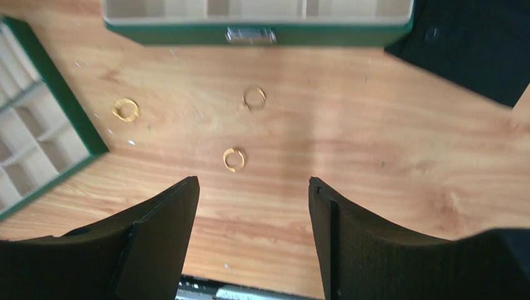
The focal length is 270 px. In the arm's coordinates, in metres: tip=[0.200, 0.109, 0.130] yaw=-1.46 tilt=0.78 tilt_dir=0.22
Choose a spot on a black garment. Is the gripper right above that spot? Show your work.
Black garment: pixel (466, 43)
Going straight down, the gripper lands at: (269, 156)
Error right in the image ≈ 0.171 m
Error up in the image ≈ 0.102 m
Image right, in the arm's axes = (cos(yaw), sin(yaw)) = (cos(-1.46), sin(-1.46)) = (0.111, -0.994)
Image up, in the arm's axes = (-sin(yaw), cos(yaw)) = (0.994, 0.111)
Move = error right · image right + error up · image up = 0.171 · (0.111, -0.994) + 0.102 · (0.994, 0.111) = (0.120, -0.159) m
New position = tip + move = (0.200, 0.109) + (0.120, -0.159) = (0.320, -0.050) m
Length of the move = √(0.120² + (-0.159)²) = 0.199 m
Lined up (within 0.02 m)? 0.199 ≥ 0.02, so no
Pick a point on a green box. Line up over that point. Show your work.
Green box: pixel (367, 23)
Going straight down, the gripper lands at: (269, 156)
Error right in the image ≈ 0.073 m
Error up in the image ≈ 0.103 m
Image right, in the arm's axes = (cos(yaw), sin(yaw)) = (cos(-1.46), sin(-1.46)) = (0.111, -0.994)
Image up, in the arm's axes = (-sin(yaw), cos(yaw)) = (0.994, 0.111)
Move = error right · image right + error up · image up = 0.073 · (0.111, -0.994) + 0.103 · (0.994, 0.111) = (0.110, -0.061) m
New position = tip + move = (0.200, 0.109) + (0.110, -0.061) = (0.310, 0.048) m
Length of the move = √(0.110² + (-0.061)²) = 0.126 m
Lined up before the move (within 0.02 m)? 0.126 ≥ 0.02, so no
